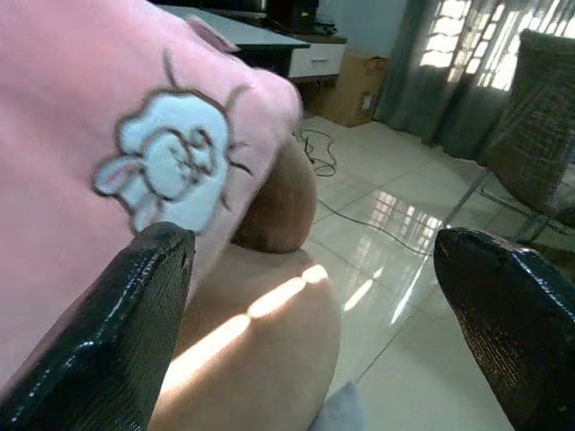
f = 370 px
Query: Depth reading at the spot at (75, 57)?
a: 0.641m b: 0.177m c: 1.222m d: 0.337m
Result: b
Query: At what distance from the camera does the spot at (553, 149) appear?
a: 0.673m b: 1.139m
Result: b
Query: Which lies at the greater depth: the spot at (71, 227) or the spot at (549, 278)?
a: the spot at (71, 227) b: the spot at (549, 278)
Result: a
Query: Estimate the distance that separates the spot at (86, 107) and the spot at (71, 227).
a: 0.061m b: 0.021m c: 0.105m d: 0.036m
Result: a
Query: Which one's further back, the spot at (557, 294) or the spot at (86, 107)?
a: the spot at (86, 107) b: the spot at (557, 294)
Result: a
